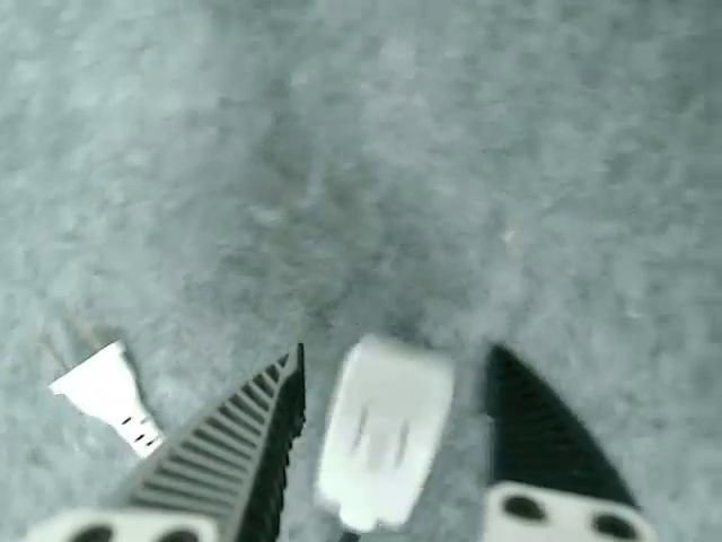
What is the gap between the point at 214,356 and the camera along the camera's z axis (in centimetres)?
17.3

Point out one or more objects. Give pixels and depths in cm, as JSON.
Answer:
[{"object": "white socket block", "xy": [384, 435], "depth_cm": 13.1}]

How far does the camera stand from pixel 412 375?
0.132m

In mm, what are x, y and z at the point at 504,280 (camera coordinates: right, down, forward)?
(44, 3, 152)

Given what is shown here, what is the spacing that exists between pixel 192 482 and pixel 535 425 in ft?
0.199

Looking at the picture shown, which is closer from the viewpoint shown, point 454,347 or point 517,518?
point 517,518

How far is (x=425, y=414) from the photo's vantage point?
130 mm

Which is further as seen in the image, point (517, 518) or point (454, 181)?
point (454, 181)

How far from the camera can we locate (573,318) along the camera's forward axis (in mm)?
148

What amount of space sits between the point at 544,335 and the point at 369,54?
0.325 ft

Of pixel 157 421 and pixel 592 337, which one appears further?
pixel 157 421

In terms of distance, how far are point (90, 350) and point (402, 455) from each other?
0.394ft

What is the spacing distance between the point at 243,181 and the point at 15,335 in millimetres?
107

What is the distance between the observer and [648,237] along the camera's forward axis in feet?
0.468

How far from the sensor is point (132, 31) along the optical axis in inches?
6.66

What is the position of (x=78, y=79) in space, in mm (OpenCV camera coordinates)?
(-96, -66, 175)

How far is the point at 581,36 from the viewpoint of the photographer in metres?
0.142

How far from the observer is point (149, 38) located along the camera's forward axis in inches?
6.62
